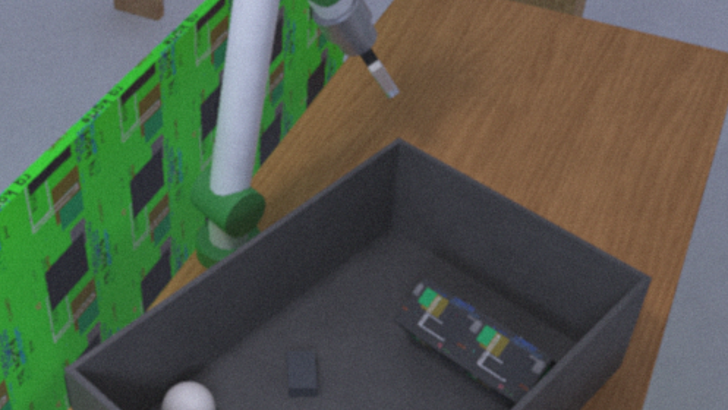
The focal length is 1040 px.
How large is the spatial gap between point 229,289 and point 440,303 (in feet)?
0.911

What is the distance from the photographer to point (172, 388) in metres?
1.284

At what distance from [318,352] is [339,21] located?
0.457 meters

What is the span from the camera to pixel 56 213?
142.1 cm

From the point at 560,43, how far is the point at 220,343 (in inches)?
39.38

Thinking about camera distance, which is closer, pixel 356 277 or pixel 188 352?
pixel 188 352

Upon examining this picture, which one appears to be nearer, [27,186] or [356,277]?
[27,186]

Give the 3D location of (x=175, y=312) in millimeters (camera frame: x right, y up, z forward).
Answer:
(-231, -132, 1262)

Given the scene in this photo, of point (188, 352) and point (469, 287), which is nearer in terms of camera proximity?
point (188, 352)

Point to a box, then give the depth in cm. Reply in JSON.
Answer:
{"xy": [473, 341], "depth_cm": 135.4}

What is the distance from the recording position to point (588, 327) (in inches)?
56.61

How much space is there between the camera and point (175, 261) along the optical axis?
73.24 inches

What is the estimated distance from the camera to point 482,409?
1369mm

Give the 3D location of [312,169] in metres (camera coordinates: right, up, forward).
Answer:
(-0.084, 0.059, 1.714)

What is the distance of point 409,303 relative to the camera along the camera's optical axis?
4.589 ft

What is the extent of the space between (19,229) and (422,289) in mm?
541

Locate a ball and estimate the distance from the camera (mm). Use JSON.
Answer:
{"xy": [188, 409], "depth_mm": 1259}

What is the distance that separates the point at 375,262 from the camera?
1.556 meters

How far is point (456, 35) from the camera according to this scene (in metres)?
2.044
